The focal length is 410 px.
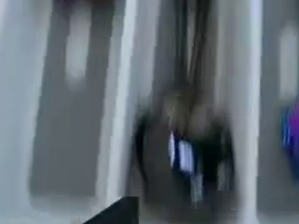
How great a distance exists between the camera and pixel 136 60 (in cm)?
20.8

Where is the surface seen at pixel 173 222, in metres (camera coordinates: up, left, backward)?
(-0.051, -0.011, -0.183)

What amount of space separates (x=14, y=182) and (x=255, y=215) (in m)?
0.125

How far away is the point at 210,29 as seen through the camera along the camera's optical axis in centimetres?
23.4

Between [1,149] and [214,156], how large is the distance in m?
0.113

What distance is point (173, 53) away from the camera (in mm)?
232

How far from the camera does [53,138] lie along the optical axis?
0.224 metres

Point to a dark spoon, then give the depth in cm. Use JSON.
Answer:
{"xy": [185, 147], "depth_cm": 19.0}

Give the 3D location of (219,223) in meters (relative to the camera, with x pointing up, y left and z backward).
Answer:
(-0.052, -0.033, -0.185)

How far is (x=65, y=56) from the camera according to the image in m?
0.235

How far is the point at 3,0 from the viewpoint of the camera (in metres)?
0.237

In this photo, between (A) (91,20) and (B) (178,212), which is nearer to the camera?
(B) (178,212)

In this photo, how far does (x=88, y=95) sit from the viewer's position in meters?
0.230

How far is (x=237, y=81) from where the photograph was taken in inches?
7.93

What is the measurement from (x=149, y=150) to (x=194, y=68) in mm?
61

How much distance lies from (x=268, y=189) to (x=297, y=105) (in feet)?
0.173

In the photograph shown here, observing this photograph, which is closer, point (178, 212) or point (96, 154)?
point (178, 212)
